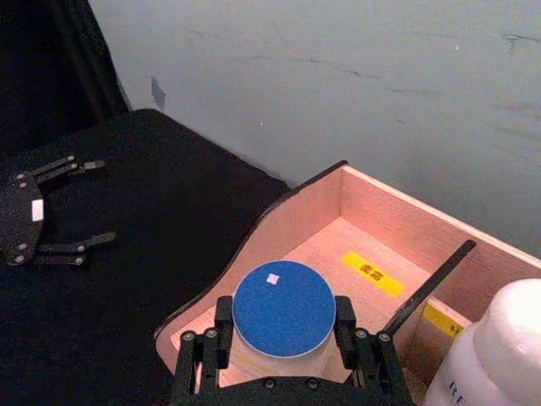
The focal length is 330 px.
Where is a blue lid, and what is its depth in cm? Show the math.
Position in the image: (284, 306)
Edge pixels: (232, 308), (335, 308)
Span in the image = 335 - 232 = 103 px
Physical span ≈ 4.6 cm
Distance from the camera = focal length · physical span / span in the image = 330 · 4.6 / 103 = 14.7 cm
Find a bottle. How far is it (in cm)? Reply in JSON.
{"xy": [491, 367], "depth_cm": 11.0}
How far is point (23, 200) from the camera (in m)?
0.27
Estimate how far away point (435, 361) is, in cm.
20.1
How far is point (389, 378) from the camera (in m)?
0.12
